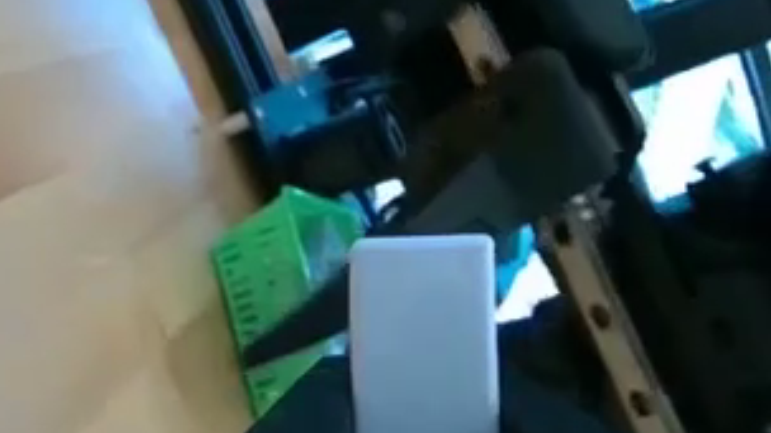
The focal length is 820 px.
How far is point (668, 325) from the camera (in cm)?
17.8
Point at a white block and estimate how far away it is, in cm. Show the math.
Location: (422, 345)
Opposite edges: (354, 398), (499, 393)
Size in pixels = sqrt((499 - 354)^2 + (398 - 393)^2) = 145 px
Physical size: about 1.6 cm
Depth = focal length * physical size / size in pixels = 820 * 1.6 / 145 = 9.0 cm
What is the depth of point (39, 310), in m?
0.32
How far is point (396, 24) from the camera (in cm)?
89.7
